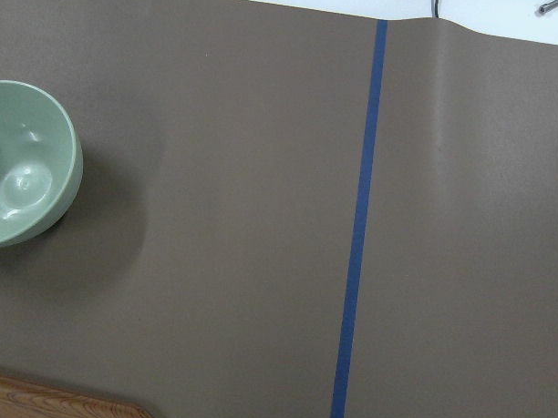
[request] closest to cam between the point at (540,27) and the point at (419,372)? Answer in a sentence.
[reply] The point at (419,372) is in front.
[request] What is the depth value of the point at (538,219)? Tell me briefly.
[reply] Somewhere near 35.8 cm.
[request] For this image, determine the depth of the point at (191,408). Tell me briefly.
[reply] About 31.4 cm from the camera.
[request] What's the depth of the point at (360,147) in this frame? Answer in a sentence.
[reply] It's roughly 37.7 cm from the lens.
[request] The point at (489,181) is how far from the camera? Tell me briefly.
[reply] Around 36.8 cm.
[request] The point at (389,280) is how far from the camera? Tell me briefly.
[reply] Estimated at 34.3 cm.
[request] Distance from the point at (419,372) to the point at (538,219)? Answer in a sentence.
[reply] It comes to 16.5 cm.
